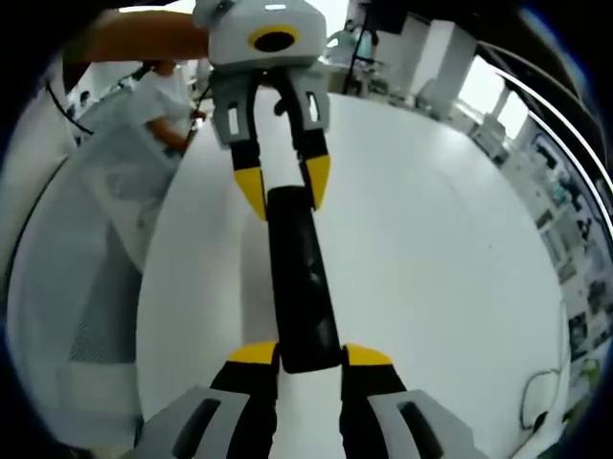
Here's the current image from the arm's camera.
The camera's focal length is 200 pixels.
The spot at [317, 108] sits 5.4 inches from the camera.
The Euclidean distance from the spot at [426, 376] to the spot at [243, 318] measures 8.5 inches.
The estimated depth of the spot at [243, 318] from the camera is 7.3 inches.
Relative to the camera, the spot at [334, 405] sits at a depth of 5.9 inches.
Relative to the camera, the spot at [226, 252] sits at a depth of 8.7 inches.
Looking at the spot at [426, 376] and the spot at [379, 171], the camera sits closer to the spot at [426, 376].
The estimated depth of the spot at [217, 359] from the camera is 6.3 inches.
